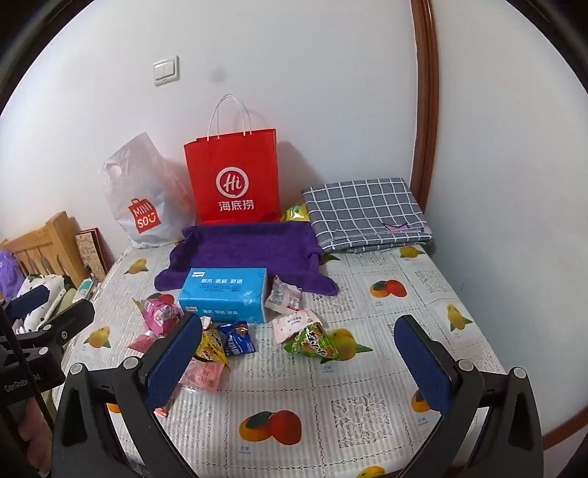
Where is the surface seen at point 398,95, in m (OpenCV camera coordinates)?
(0.314, -0.484, 0.537)

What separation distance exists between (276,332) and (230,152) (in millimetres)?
412

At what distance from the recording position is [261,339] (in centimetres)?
35.4

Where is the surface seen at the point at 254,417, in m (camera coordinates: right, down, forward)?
(-0.060, 0.228, 0.242)

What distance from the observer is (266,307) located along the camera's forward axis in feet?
1.27

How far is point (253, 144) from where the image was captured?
0.48m

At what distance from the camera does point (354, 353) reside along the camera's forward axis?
1.072ft

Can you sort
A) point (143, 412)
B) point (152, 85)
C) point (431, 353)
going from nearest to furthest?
point (143, 412)
point (431, 353)
point (152, 85)

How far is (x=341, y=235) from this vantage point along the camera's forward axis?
0.54 metres

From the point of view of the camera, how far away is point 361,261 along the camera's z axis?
0.52m

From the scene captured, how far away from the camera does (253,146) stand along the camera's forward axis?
0.49 metres

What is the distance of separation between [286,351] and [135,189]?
526 mm

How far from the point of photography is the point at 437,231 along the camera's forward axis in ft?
2.12

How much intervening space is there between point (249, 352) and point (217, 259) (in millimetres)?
272

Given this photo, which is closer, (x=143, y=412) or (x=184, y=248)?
(x=143, y=412)

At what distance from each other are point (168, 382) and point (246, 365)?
0.27 metres

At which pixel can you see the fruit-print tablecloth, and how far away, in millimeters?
(331, 386), 282 millimeters

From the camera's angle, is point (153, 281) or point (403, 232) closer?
point (153, 281)
